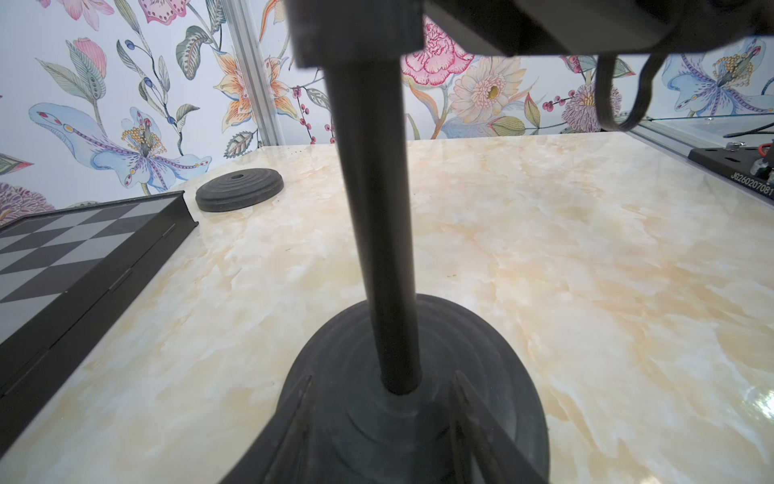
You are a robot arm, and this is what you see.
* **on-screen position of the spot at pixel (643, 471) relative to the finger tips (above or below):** below
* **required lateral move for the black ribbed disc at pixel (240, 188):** left
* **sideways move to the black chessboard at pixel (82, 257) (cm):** left: 21.4
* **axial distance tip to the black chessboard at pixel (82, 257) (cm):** 10.3
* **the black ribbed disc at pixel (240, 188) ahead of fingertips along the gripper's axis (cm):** 27.0
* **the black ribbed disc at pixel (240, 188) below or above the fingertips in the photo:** above
